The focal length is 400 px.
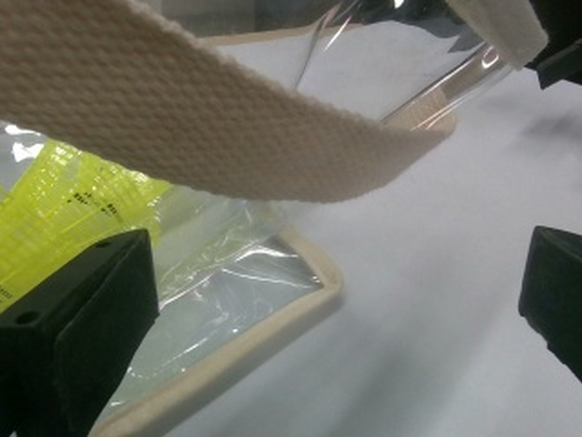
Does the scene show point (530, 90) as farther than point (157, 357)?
Yes

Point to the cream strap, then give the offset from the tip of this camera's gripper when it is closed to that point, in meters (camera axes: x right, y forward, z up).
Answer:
[186,117], offset (-0.027, -0.055, 0.022)

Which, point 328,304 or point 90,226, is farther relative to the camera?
point 328,304

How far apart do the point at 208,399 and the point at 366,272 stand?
0.102 meters

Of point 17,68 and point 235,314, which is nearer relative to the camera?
point 17,68

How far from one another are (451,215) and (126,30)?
243 millimetres

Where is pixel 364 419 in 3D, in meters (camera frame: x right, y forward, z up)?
(0.028, 0.149, -0.077)

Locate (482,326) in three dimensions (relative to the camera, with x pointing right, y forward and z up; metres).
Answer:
(0.094, 0.190, -0.053)

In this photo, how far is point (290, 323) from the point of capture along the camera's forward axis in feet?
0.553

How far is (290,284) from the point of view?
192 mm

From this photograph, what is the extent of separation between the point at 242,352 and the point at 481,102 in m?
0.377

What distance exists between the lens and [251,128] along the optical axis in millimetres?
61

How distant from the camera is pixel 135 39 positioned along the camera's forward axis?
5.0cm

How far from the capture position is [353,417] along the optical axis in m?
0.149

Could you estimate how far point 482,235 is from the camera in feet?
0.800

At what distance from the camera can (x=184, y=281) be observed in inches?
7.36

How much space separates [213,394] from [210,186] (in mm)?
108

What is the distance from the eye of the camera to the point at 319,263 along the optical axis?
20.8 centimetres
